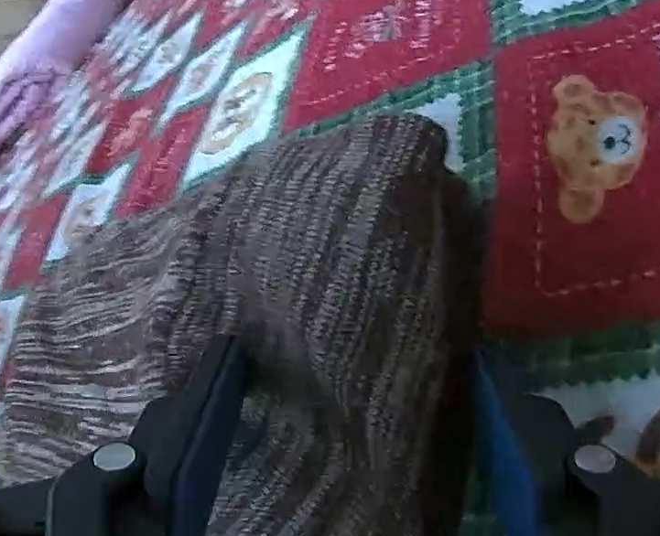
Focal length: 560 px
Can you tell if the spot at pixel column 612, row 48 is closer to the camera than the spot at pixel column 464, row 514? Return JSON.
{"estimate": false}

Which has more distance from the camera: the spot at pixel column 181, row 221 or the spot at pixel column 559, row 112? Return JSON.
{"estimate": "spot at pixel column 181, row 221"}

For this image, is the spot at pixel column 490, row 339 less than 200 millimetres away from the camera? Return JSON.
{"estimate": true}

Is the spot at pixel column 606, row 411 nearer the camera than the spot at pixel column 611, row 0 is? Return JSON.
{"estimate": true}

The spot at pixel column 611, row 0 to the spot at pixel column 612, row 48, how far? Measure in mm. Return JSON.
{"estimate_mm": 22}

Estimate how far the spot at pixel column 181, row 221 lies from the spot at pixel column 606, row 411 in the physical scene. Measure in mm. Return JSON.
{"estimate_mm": 123}

